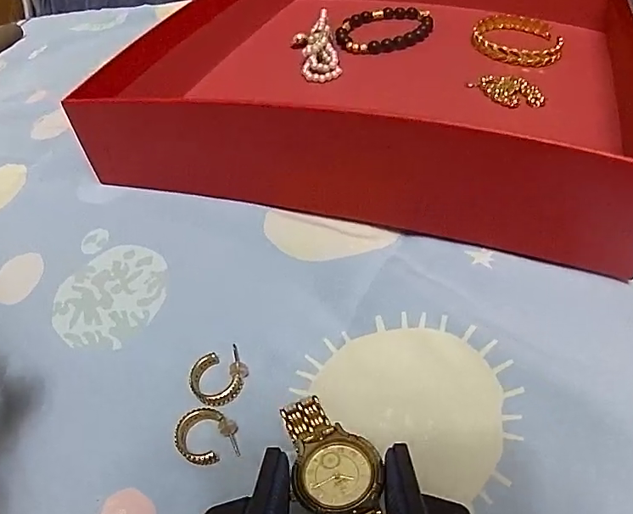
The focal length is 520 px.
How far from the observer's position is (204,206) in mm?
215

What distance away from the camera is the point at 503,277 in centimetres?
17.0

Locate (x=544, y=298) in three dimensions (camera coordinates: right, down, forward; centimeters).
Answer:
(7.6, 1.2, 16.3)

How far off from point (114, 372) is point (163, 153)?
0.303 ft

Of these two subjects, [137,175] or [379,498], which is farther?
[137,175]

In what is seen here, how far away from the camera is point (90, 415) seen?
155 mm

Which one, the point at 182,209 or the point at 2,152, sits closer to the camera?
the point at 182,209

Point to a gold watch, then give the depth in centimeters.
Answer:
[338,483], 11.2 centimeters

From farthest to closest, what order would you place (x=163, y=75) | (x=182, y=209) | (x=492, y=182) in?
(x=163, y=75) → (x=182, y=209) → (x=492, y=182)

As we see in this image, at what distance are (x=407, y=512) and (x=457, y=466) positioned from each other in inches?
1.89

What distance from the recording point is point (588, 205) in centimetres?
14.7

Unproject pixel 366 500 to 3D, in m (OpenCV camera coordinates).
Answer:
(0.011, 0.056, 0.110)

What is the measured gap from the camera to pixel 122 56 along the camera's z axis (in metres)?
0.234

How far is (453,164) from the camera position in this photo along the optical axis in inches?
6.24

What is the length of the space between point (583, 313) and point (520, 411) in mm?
44

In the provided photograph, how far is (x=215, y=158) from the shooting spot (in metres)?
0.198

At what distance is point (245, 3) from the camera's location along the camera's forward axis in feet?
1.052

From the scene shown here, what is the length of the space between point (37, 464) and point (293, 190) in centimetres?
13.4
